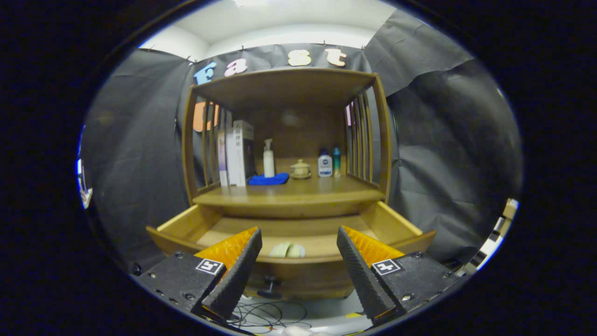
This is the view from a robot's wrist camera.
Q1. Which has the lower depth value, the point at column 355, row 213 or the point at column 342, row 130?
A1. the point at column 355, row 213

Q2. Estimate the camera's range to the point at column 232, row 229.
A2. 40.5 cm

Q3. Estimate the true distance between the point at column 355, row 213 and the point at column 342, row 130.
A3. 43.4 cm

